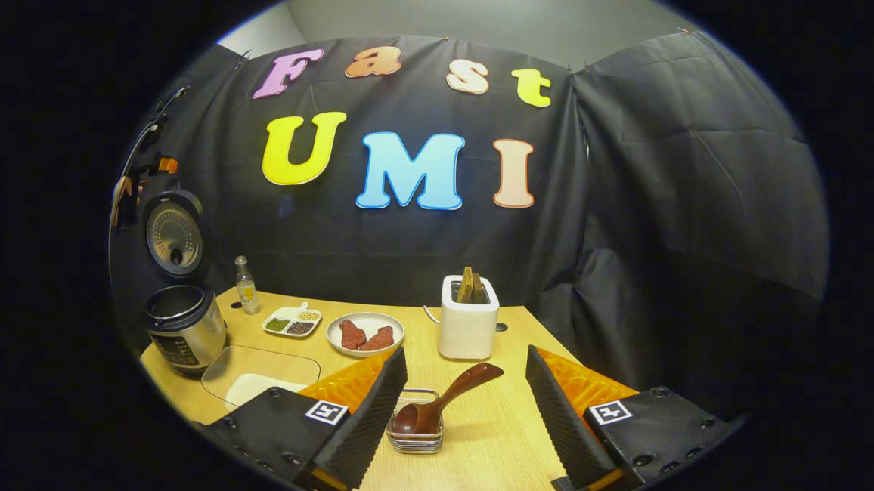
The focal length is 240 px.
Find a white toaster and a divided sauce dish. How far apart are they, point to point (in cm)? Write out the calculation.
White toaster: pixel (468, 324), depth ≈ 46.5 cm
Divided sauce dish: pixel (292, 322), depth ≈ 50.8 cm
Gap in the image plane ≈ 48.4 cm
Depth gap = 50.8 - 46.5 = 4.3 cm
Distance = sqrt(gap in the image plane^2 + depth gap^2) = sqrt(48.4^2 + 4.3^2) = 48.6 cm
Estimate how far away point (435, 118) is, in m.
0.763
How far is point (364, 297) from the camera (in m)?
0.790
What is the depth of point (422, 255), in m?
0.814
